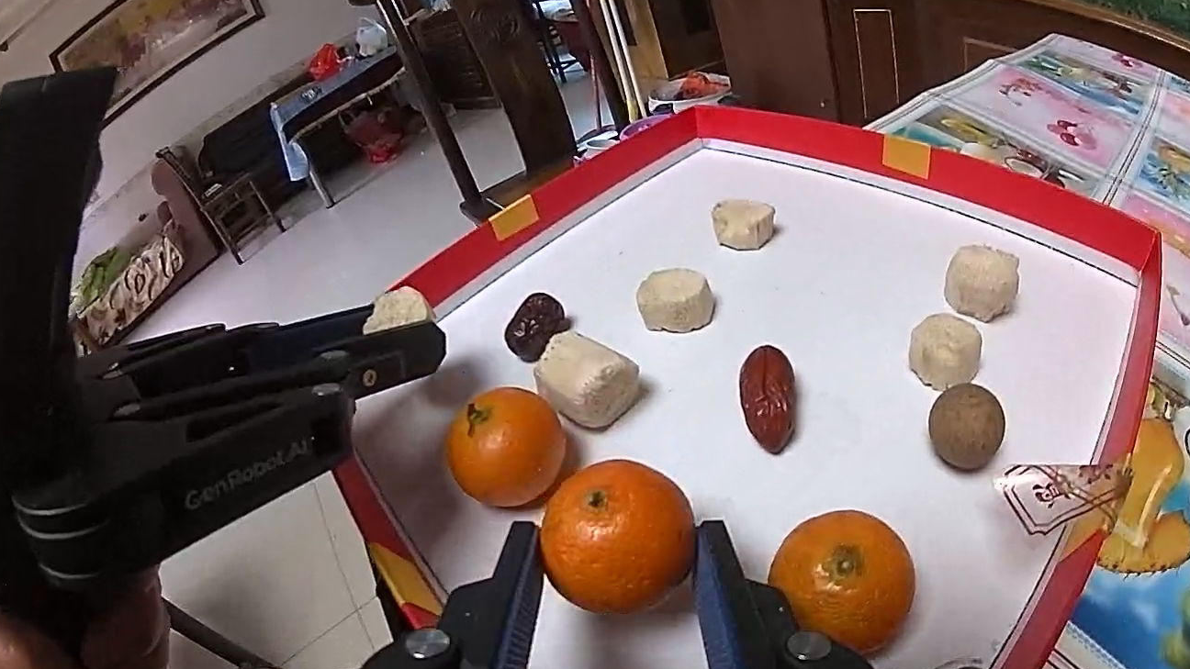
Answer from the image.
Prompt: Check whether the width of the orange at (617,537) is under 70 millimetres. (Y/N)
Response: Y

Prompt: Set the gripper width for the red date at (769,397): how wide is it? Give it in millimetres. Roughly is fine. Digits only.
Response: 16

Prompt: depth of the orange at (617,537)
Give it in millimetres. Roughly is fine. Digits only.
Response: 105

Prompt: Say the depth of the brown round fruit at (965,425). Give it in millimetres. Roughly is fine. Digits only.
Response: 123

